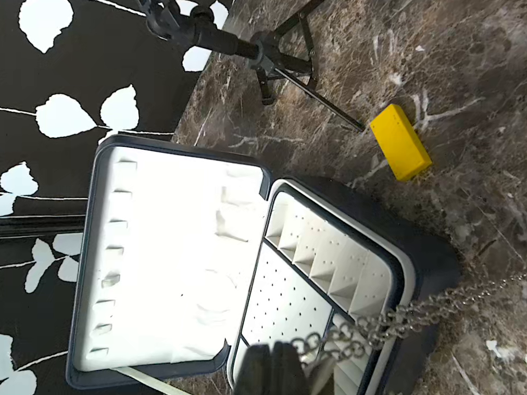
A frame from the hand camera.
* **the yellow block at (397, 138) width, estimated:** 3.1 centimetres
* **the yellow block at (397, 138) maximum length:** 6.1 centimetres
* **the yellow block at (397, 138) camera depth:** 30.7 centimetres
